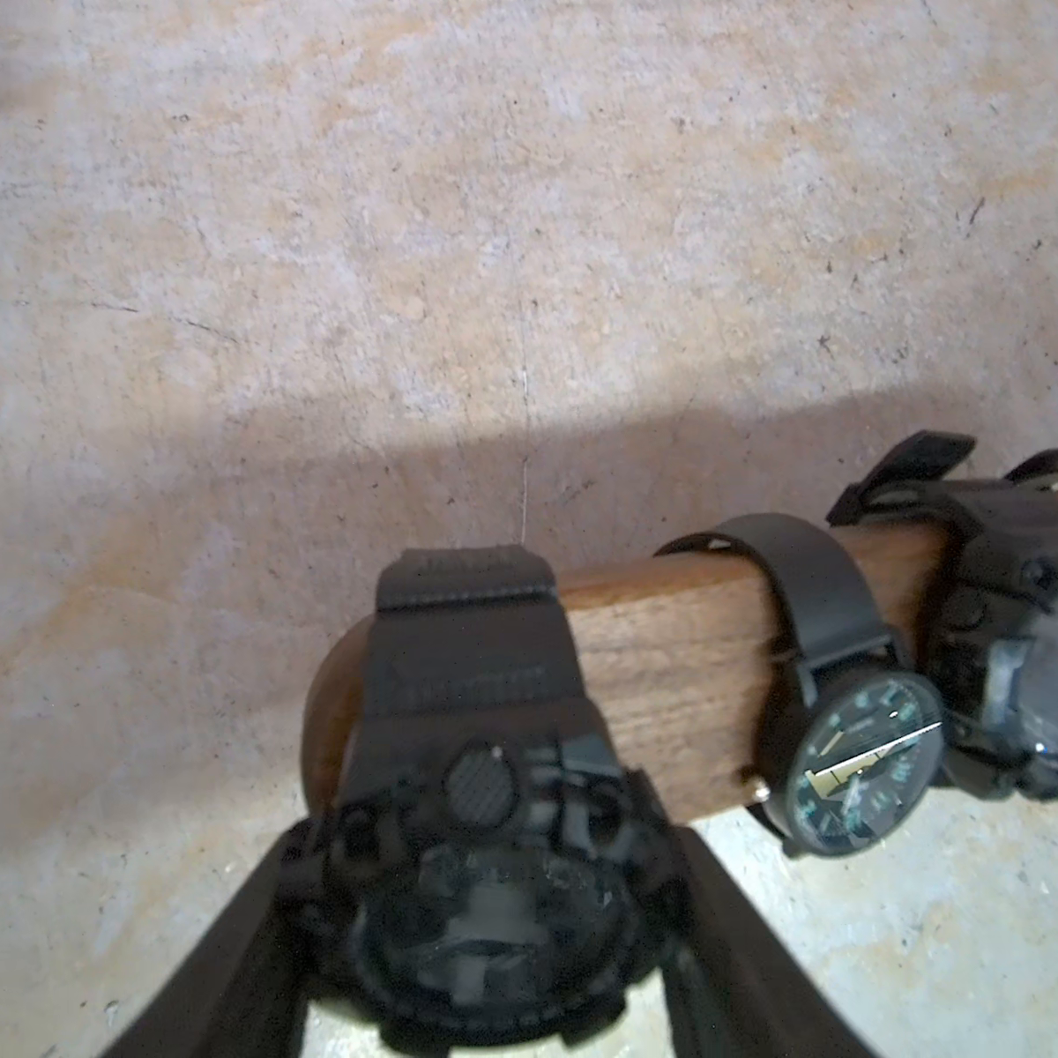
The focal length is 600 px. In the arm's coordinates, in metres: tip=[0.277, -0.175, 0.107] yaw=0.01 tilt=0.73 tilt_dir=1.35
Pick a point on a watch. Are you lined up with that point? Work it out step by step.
Watch: at (483, 823)
Where the gripper would land, going straight down: (485, 859)
Error right in the image ≈ -0.007 m
Error up in the image ≈ 0.011 m
Image right, in the arm's axes = (cos(yaw), sin(yaw)) = (cos(0.01), sin(0.01)) = (1.000, 0.010)
Image up, in the arm's axes = (-sin(yaw), cos(yaw)) = (-0.010, 1.000)
Move = error right · image right + error up · image up = -0.007 · (1.000, 0.010) + 0.011 · (-0.010, 1.000) = (-0.007, 0.011) m
Target = tip + move = (0.277, -0.175) + (-0.007, 0.011) = (0.270, -0.164) m
Distance to move = √((-0.007)² + 0.011²) = 0.013 m
Lined up (within 0.02 m)? 0.013 < 0.02, so yes
